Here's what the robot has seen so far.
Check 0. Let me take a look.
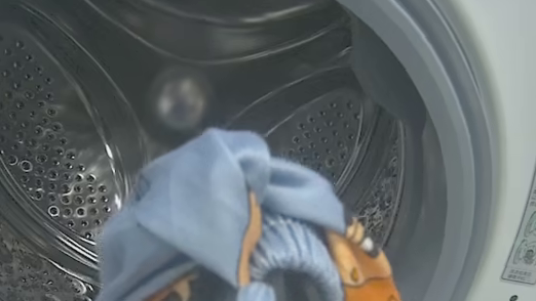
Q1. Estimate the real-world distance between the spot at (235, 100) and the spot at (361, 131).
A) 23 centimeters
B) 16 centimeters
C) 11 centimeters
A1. B

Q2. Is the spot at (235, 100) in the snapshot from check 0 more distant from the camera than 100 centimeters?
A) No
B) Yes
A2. A

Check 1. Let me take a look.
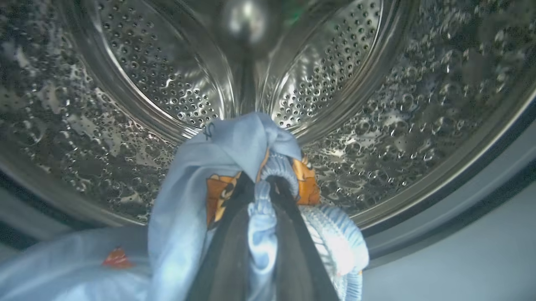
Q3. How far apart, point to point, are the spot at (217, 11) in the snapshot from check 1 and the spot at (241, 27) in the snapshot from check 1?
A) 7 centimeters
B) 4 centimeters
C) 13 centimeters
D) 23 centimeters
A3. B

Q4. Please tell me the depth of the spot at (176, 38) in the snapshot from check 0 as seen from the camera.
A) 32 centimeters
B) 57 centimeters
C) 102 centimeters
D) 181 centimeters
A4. B

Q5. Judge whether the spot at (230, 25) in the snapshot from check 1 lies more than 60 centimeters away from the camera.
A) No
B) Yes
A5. A

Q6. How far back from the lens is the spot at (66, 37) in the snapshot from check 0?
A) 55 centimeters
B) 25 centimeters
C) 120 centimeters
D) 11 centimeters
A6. A

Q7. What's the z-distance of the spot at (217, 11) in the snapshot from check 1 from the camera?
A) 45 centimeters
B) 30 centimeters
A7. B

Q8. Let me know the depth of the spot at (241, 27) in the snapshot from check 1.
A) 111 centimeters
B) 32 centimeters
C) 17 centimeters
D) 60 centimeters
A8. B

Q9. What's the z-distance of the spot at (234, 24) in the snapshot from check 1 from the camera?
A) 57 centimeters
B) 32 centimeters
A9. B

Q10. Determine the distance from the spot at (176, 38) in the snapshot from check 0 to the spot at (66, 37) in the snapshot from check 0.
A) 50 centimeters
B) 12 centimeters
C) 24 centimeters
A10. B

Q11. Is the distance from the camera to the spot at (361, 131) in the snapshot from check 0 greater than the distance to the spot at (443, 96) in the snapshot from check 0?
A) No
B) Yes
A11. B

